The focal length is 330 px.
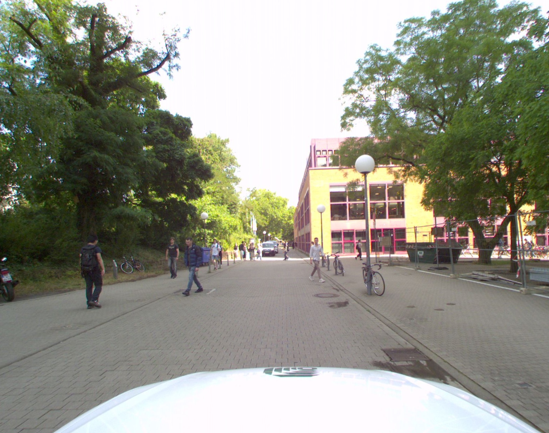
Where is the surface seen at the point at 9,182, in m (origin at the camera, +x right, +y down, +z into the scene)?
(-7.62, -0.94, 9.93)

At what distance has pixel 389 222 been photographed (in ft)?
111

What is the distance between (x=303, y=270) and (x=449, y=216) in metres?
9.76

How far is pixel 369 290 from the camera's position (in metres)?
9.23

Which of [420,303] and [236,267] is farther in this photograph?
[236,267]

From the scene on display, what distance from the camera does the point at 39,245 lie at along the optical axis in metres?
13.3

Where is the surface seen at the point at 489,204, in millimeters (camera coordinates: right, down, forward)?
(8421, -433, 12628)

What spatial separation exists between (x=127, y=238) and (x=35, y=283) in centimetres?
541

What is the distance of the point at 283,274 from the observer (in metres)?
17.3

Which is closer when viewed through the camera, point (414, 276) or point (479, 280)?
point (479, 280)

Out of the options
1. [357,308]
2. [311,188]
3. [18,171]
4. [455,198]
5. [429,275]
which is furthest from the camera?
[311,188]

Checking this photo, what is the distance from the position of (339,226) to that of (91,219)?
23816 millimetres

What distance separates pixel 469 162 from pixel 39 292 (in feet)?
48.7

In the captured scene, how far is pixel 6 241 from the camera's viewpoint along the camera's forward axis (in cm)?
1204

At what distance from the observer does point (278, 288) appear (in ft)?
37.6

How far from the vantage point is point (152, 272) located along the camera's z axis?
17737mm

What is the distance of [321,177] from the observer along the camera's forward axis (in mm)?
34596

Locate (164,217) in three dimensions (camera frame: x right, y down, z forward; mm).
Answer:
(-7079, 157, 21824)

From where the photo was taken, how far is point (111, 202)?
678 inches

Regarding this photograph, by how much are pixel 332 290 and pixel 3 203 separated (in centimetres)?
1049

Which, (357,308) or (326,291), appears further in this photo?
(326,291)

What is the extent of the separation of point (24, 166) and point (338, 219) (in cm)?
2985

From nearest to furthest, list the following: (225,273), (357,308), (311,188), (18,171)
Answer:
(357,308)
(18,171)
(225,273)
(311,188)
